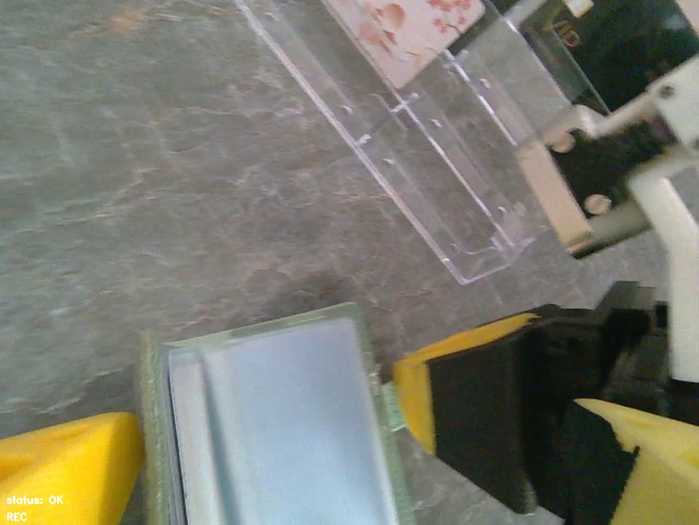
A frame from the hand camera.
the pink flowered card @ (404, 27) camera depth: 0.216 metres.
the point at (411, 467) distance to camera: 0.198 metres.
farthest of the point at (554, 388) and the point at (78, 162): The point at (78, 162).
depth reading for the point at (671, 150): 0.107 metres.
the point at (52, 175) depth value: 0.157 metres.
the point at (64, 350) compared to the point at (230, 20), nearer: The point at (64, 350).
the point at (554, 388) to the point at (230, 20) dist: 0.219 metres.
